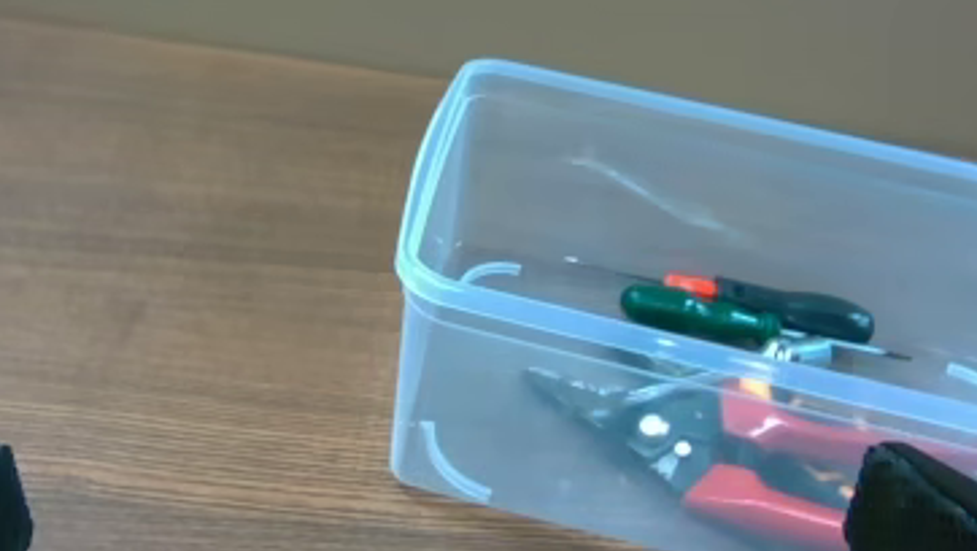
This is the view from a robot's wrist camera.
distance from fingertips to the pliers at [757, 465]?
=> 0.231 m
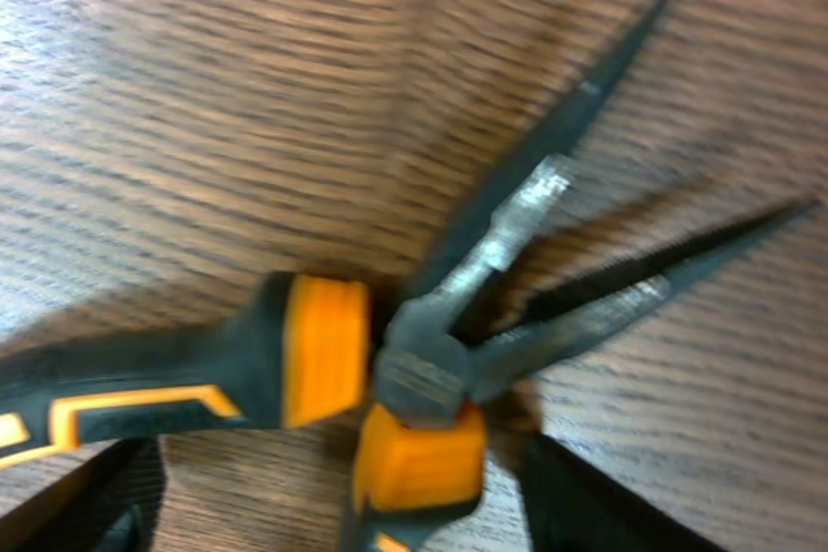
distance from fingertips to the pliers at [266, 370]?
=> 0.033 m
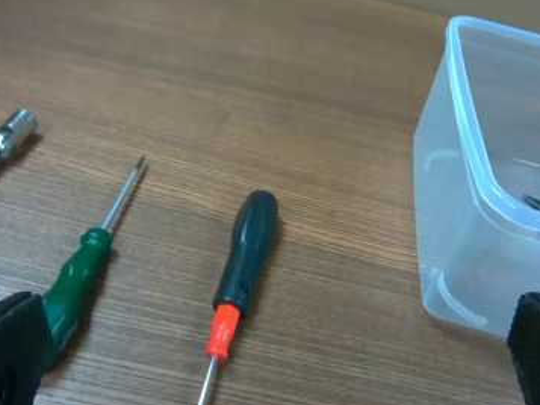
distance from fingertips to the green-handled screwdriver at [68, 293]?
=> 0.161 m
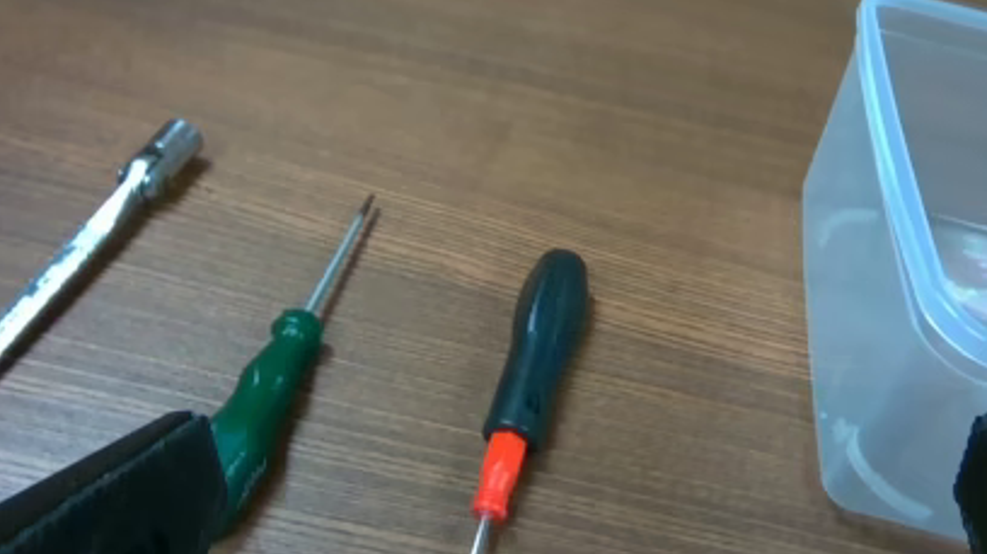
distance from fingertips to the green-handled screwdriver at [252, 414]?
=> 0.162 m
